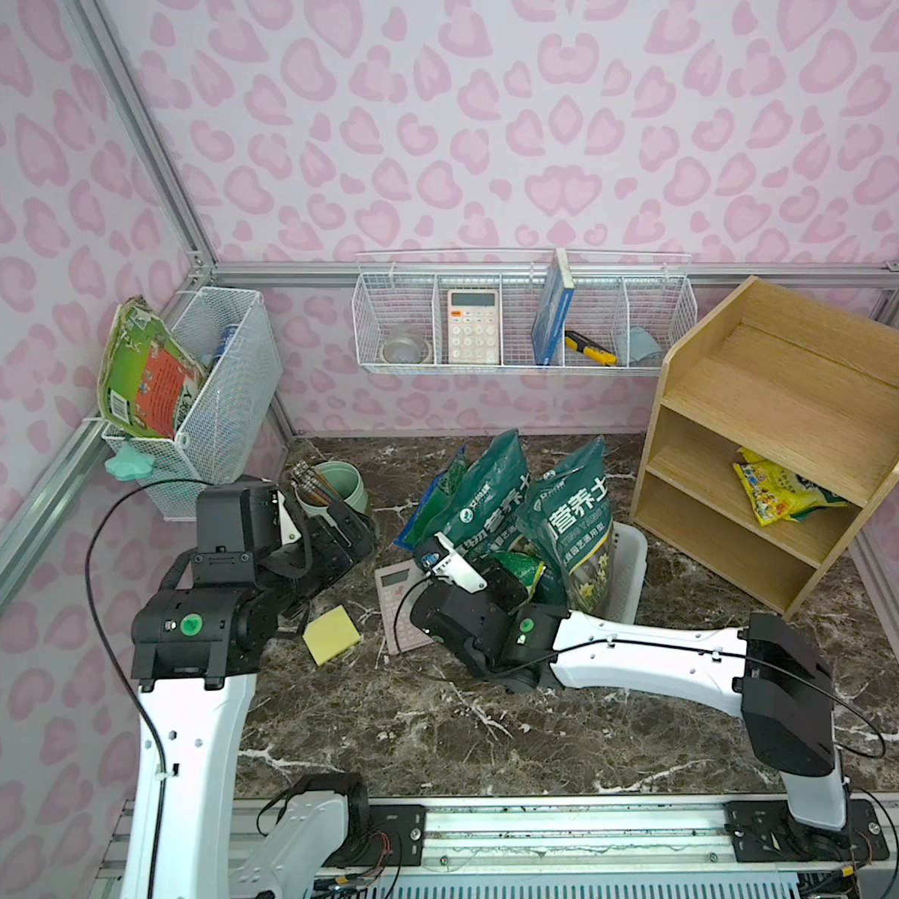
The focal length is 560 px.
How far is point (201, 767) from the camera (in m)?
0.376
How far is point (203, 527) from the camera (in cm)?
45.1
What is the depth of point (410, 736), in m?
0.836
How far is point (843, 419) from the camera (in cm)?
80.4
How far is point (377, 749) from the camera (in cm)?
82.5
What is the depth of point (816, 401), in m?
0.825
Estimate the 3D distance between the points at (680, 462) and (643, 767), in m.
0.476
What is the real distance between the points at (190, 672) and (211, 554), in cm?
9.8
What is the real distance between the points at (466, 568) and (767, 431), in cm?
45.6
